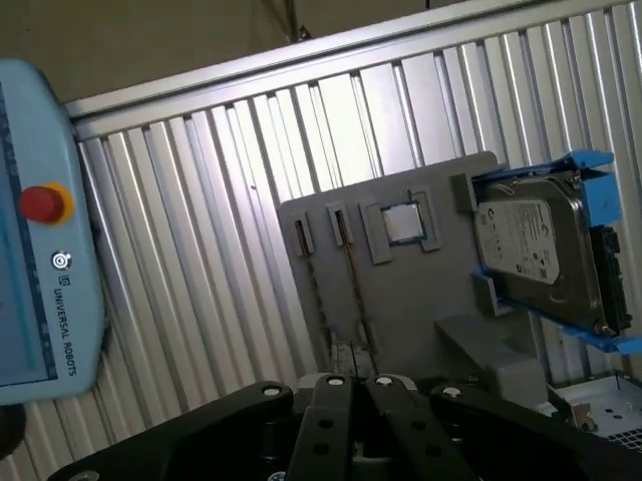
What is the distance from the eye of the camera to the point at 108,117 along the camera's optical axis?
0.359 metres

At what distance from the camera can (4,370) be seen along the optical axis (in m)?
0.352

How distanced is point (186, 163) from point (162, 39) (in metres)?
0.975

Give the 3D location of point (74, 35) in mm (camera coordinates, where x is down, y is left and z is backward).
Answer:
(-604, 710, -1127)

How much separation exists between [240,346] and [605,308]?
29.6 centimetres

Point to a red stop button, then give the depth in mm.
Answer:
(41,202), 315 mm

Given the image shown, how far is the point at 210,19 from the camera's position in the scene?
3.670 feet

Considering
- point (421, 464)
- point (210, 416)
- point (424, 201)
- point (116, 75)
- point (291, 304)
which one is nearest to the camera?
point (421, 464)

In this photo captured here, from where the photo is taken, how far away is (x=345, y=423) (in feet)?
0.291

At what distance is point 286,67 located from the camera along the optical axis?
14.21 inches

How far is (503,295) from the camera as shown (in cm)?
33.9

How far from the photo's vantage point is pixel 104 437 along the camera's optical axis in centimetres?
39.2

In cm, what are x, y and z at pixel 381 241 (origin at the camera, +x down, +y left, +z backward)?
(-0.4, -5.4, -36.0)

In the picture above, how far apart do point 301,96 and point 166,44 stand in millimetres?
980

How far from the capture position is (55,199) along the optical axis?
1.051 feet

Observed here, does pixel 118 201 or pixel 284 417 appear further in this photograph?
pixel 118 201

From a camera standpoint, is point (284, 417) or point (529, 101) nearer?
point (284, 417)

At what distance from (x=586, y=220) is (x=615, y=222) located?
0.678 feet
